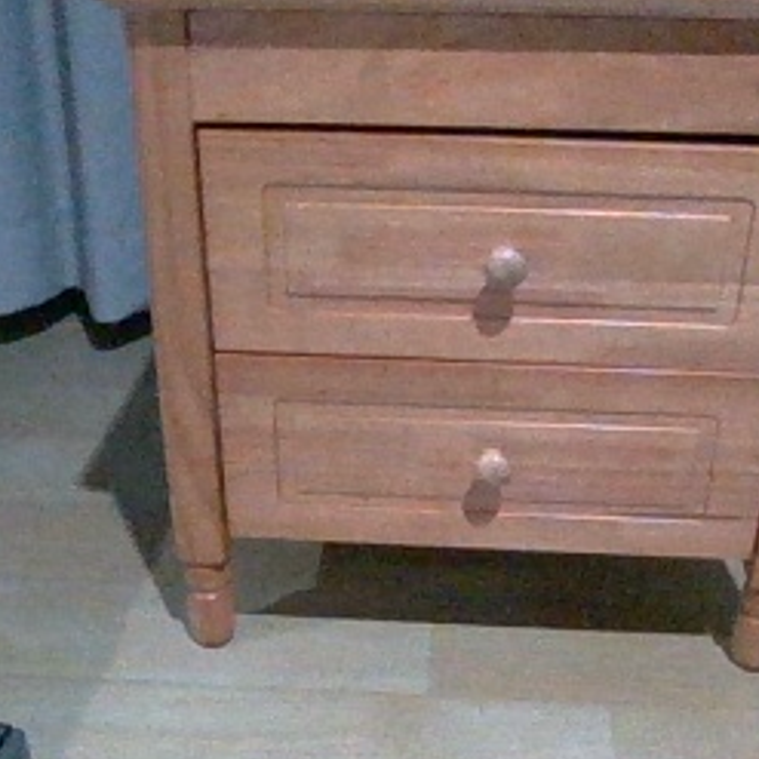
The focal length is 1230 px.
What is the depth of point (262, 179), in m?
0.717
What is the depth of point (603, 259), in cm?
73.1
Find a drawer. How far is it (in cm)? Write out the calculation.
Position in the image: (351, 241)
Opposite edges: (505, 362), (515, 138)
Span in the image = sqrt((515 - 505)^2 + (362 - 138)^2) = 224 px
Actual span ≈ 13.5 cm
Distance = focal length * actual span / span in the image = 1230 * 13.5 / 224 = 74.1 cm
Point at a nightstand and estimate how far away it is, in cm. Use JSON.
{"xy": [514, 188], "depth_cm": 71.3}
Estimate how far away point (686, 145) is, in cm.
69.0
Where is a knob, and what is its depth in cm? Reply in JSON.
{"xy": [508, 265], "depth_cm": 73.0}
